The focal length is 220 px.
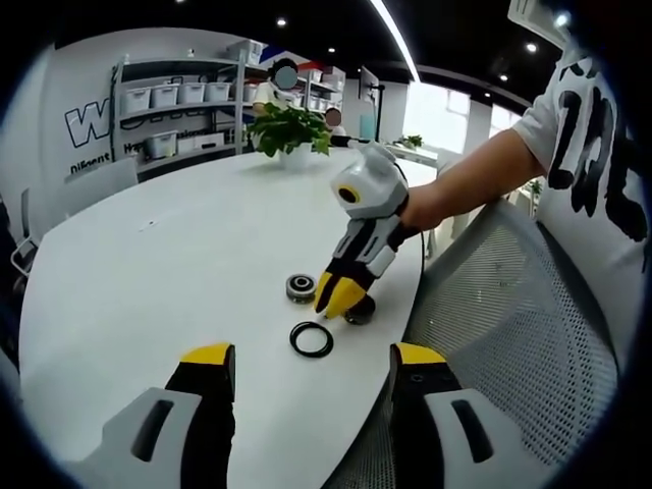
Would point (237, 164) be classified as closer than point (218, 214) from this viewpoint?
No

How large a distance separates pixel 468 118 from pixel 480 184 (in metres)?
5.58

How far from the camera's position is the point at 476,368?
15.2cm

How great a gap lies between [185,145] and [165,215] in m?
2.17

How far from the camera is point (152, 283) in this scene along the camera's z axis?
10.42 inches

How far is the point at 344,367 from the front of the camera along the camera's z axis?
20.3 centimetres

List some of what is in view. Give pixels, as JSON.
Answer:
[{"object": "strip light", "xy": [394, 32]}]

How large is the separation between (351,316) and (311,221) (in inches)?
10.89

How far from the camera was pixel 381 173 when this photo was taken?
0.726ft

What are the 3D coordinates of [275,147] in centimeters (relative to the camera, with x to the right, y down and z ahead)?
(-19.2, -42.4, 82.7)

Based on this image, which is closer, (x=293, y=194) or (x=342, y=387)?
(x=342, y=387)

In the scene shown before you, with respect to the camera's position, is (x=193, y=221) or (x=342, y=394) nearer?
(x=342, y=394)

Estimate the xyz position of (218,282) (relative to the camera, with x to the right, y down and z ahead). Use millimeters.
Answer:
(-152, 52, 291)

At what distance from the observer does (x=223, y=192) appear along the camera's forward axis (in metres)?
0.63

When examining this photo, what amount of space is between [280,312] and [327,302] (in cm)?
6.1

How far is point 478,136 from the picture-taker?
11.860 ft

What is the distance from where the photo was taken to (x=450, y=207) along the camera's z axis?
0.814 feet

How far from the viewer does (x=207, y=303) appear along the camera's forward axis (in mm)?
256
